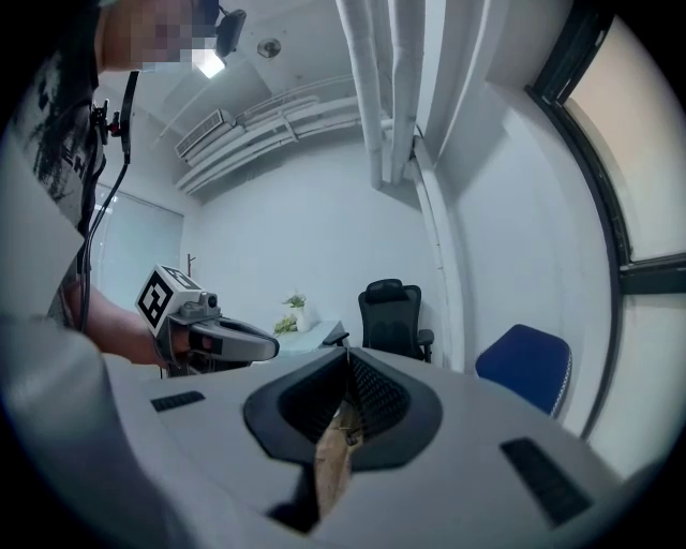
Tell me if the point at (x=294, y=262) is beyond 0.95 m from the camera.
yes
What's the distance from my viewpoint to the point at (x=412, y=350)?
~1.09 m
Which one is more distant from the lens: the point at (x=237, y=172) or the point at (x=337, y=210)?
the point at (x=237, y=172)
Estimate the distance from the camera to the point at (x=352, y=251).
~1.52 m
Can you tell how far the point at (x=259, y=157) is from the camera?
~1.87 m
